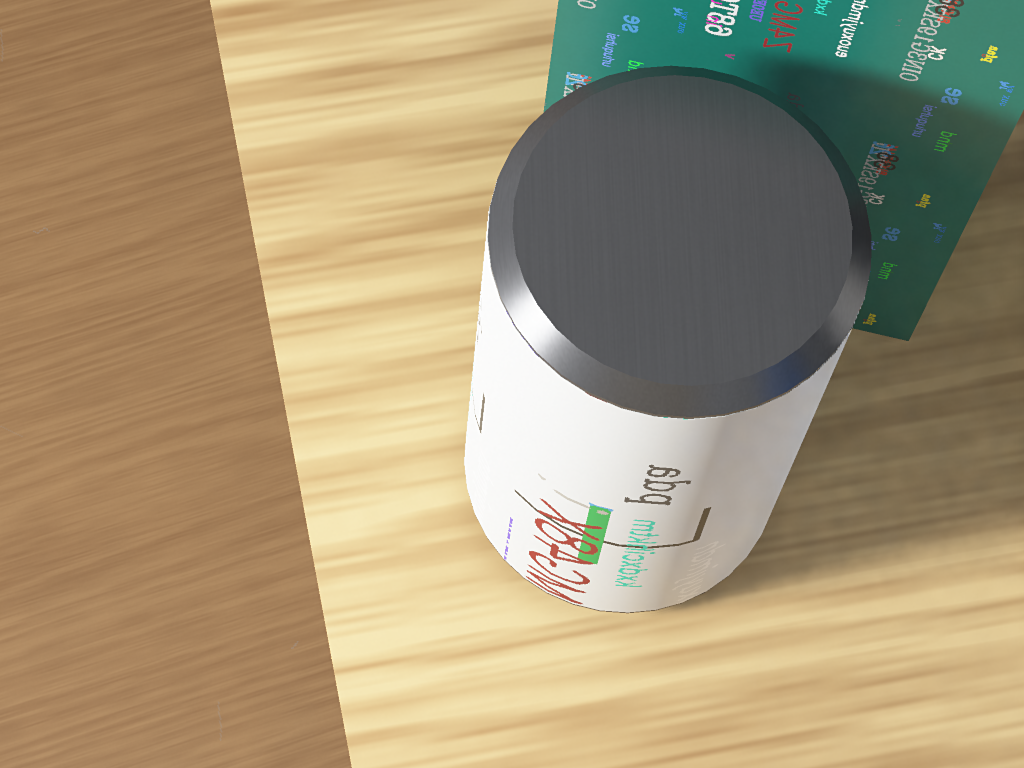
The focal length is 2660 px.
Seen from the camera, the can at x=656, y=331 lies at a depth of 44.4 centimeters.
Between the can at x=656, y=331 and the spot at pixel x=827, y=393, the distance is 13.7 centimeters.
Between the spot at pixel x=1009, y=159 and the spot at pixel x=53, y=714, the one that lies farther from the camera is the spot at pixel x=53, y=714.
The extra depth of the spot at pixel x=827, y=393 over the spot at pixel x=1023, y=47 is 11.6 centimeters.
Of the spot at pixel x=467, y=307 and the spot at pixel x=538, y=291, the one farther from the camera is the spot at pixel x=467, y=307.
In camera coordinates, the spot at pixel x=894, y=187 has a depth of 51.5 centimeters.
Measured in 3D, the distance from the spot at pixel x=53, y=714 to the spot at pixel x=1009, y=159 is 73.7 centimeters.
